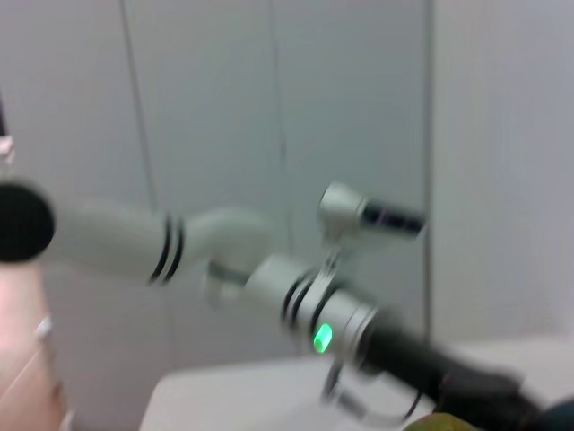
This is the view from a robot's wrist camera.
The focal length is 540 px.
Prompt: How much larger is the depth of point (413, 297) than that of point (455, 206)?
Response: 0.9ft.

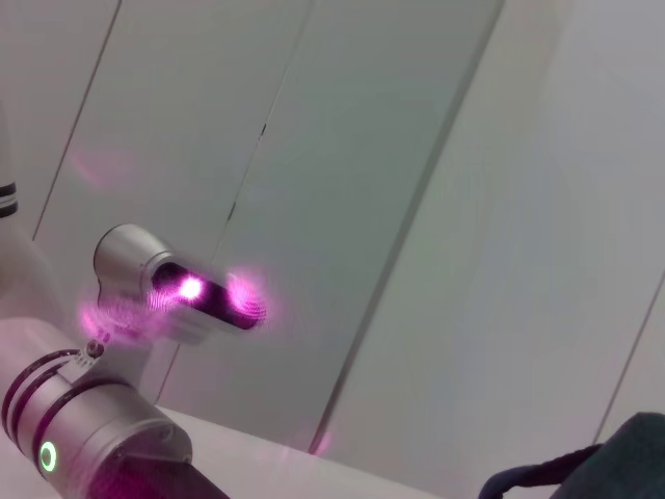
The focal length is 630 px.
Prompt: How much larger is the depth of point (420, 401) than that of point (537, 215)?
Response: 0.5ft.

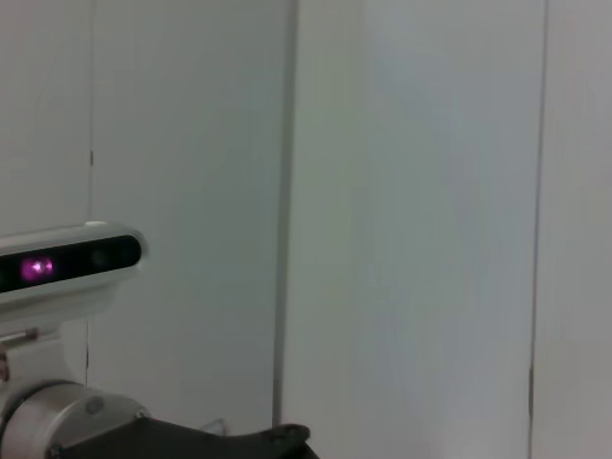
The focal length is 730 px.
Prompt: How much larger is the depth of point (96, 132) than that of point (456, 97)?
Response: 1.8ft.

